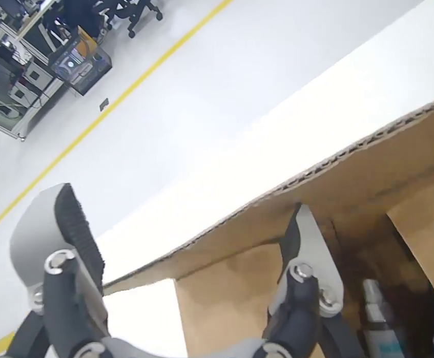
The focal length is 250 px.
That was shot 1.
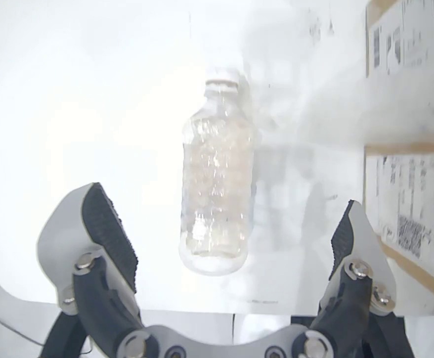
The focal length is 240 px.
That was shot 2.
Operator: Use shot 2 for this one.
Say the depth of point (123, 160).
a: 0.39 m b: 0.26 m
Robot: b
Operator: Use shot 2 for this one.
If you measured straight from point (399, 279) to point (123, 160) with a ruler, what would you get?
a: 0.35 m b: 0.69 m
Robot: a
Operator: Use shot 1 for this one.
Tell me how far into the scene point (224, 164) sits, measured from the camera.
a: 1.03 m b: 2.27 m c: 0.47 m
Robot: c
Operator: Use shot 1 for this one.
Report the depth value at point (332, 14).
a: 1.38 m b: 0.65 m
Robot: a
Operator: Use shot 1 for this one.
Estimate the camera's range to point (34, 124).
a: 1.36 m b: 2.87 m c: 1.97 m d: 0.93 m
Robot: b
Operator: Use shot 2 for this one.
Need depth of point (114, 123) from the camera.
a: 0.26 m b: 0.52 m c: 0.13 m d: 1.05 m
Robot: a
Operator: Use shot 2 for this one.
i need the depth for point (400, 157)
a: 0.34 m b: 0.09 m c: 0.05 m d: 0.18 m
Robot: d
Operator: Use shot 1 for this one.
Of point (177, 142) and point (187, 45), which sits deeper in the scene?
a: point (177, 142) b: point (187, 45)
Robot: b
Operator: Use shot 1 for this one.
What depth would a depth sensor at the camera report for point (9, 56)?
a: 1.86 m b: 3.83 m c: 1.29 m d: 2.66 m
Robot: d
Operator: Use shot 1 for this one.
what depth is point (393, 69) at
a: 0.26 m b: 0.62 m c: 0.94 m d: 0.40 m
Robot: d
